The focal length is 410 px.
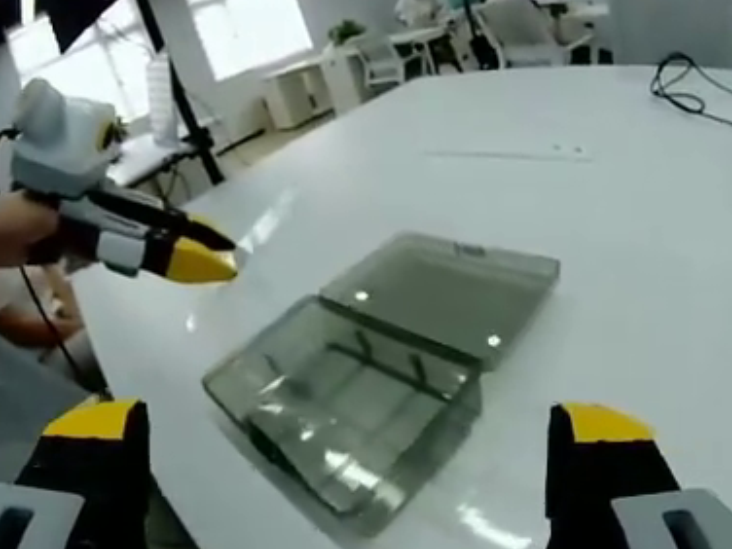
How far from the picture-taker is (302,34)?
15.805 feet

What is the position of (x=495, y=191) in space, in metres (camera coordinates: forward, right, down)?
(0.474, 0.157, -0.097)

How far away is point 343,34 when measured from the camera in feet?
12.09

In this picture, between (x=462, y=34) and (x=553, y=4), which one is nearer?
(x=553, y=4)

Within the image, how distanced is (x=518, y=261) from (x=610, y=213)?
0.15m

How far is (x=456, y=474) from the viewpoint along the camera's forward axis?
0.713ft

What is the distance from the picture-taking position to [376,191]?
57.7cm

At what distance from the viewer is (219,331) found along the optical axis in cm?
40.5

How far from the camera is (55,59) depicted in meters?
3.18

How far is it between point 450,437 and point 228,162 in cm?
435.6

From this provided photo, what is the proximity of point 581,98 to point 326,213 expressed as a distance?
0.54 meters

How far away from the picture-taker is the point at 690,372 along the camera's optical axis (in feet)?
0.66

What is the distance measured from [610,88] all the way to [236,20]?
5.01m

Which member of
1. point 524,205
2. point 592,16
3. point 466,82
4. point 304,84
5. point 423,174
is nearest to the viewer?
point 524,205

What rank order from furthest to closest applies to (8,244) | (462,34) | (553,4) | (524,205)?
(462,34)
(553,4)
(524,205)
(8,244)

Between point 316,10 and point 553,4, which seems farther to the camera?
point 316,10

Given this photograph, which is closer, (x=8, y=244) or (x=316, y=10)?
(x=8, y=244)

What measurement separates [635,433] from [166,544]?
30.5 centimetres

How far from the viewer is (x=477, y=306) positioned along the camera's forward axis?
0.955 ft

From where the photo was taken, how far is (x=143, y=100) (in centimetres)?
396.2

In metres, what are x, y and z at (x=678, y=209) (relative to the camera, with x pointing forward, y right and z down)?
(0.327, 0.318, -0.055)

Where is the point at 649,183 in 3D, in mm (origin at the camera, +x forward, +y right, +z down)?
(377, 321, -91)

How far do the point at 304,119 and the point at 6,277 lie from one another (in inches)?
165.67
